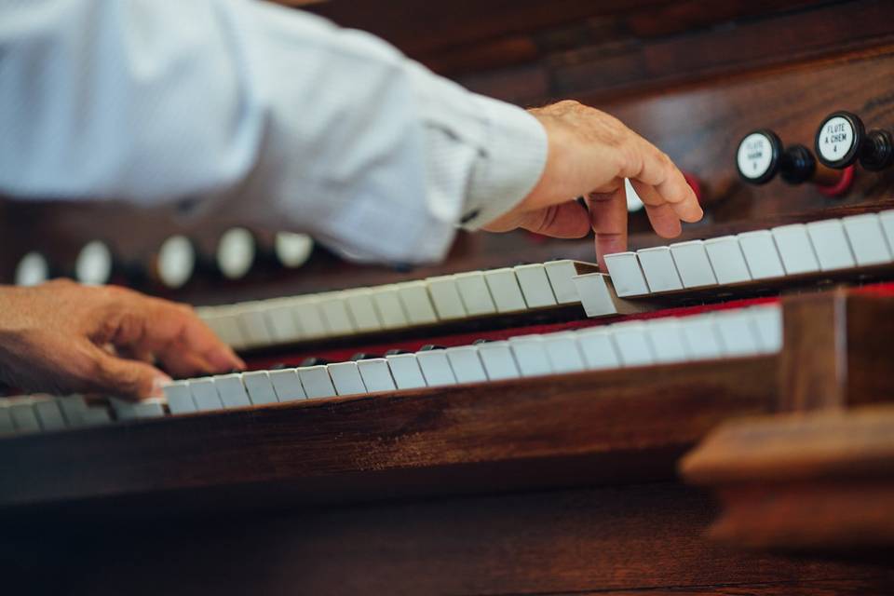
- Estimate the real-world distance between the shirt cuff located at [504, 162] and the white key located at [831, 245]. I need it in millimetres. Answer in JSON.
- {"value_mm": 217}
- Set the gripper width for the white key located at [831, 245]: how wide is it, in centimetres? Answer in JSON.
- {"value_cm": 2.1}
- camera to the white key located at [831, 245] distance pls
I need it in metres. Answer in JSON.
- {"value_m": 0.970}
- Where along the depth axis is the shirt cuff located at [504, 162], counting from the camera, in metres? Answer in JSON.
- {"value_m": 0.925}
